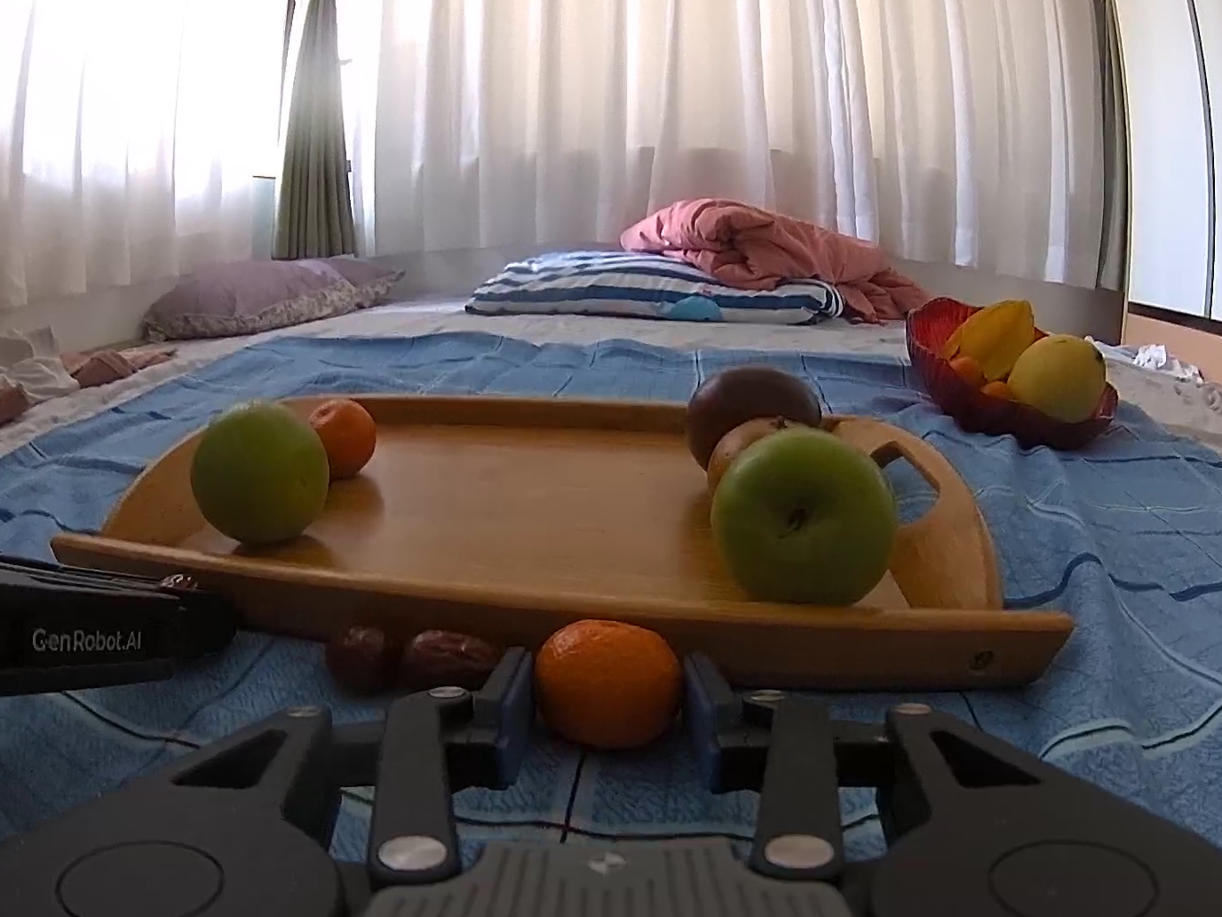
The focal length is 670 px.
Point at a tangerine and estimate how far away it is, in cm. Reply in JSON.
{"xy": [607, 681], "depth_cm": 13.7}
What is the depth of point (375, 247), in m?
1.76
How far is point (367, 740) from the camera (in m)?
0.09
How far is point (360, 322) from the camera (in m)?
1.25
